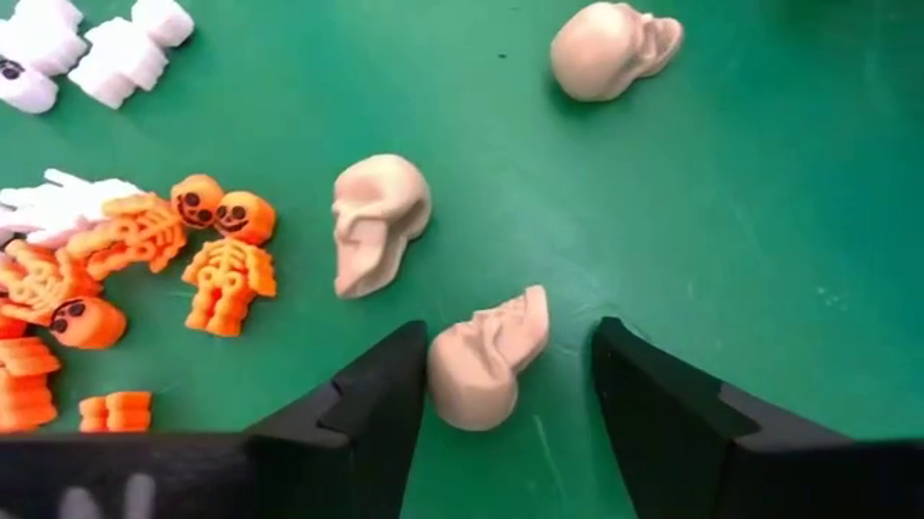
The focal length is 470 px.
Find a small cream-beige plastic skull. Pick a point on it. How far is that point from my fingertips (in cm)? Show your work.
Where the fingertips would meet: at (512, 341), depth ≈ 10.9 cm
Small cream-beige plastic skull: at (383, 206), depth ≈ 10.2 cm
Ahead = object depth - fingertip depth = 10.2 - 10.9 = -0.7 cm
Right of the fingertips ≈ -2.9 cm
Down from the fingertips ≈ -3.0 cm
Distance = √(ahead² + right² + down²) = √((-0.7)² + (-2.9)² + (-3.0)²) = 4.2 cm
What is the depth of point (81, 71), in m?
0.125
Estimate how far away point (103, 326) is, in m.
0.110
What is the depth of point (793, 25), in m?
0.124
